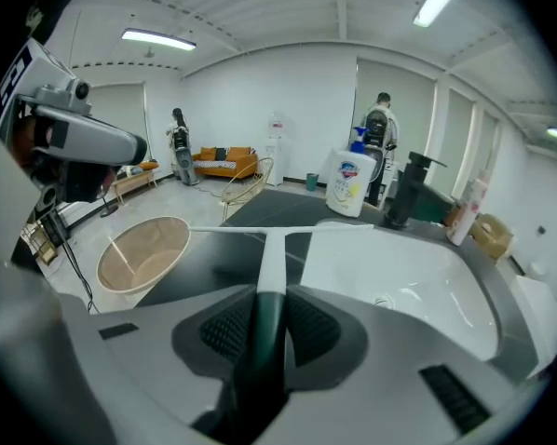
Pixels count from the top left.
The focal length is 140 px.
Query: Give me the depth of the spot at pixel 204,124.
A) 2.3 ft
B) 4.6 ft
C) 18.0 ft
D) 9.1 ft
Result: D
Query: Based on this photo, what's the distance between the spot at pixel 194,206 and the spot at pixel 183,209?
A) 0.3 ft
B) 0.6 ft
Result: B
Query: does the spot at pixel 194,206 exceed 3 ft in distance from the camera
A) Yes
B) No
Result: A
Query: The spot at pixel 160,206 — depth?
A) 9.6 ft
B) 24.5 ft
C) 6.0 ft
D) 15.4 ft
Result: C
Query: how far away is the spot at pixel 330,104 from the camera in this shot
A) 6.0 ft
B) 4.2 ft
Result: A
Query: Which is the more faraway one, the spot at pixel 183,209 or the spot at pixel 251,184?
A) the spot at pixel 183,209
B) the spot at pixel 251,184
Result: B
